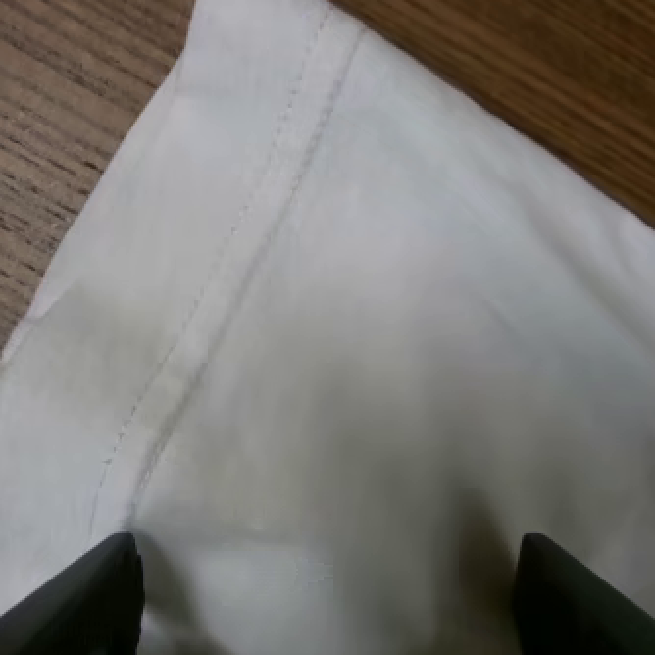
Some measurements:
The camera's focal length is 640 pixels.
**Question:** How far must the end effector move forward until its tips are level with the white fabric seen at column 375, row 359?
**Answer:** ~0.027 m

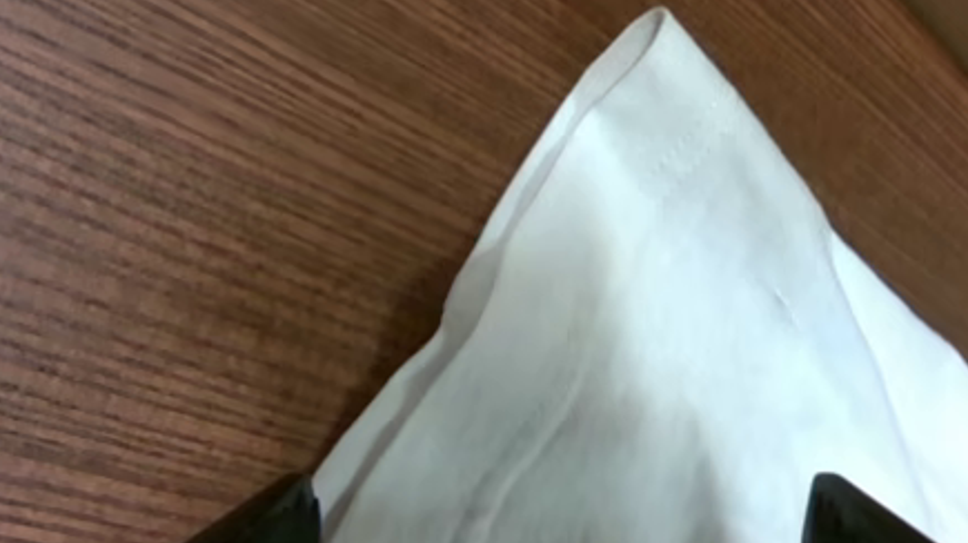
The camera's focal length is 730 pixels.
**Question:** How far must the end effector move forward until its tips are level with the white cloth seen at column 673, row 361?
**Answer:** ~0.060 m

